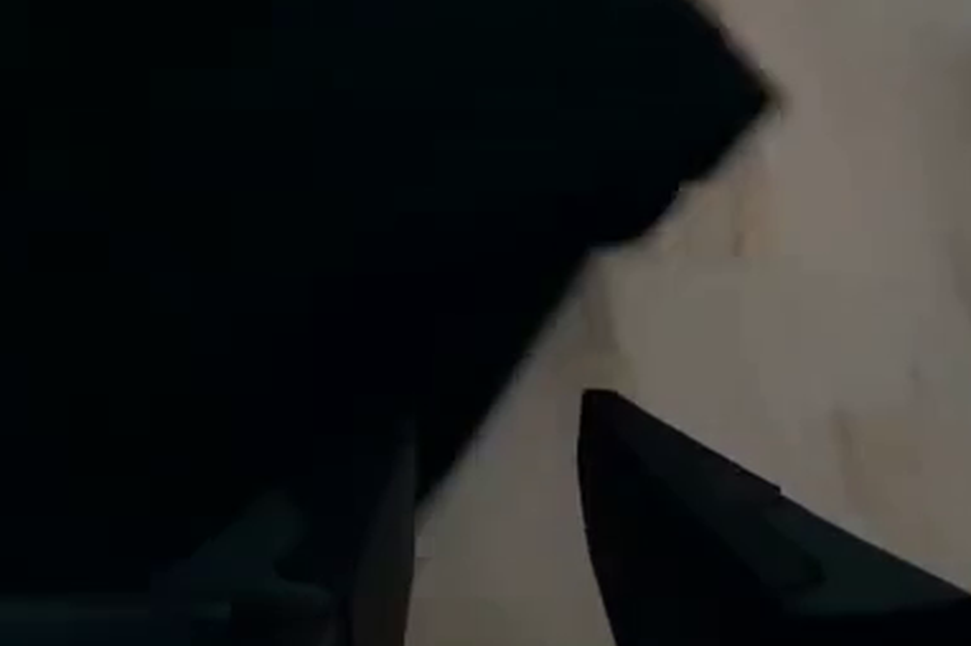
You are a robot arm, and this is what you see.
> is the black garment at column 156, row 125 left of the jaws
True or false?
True
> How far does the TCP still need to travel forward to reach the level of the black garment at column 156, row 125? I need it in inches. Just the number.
2.2
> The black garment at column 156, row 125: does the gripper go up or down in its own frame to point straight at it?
up
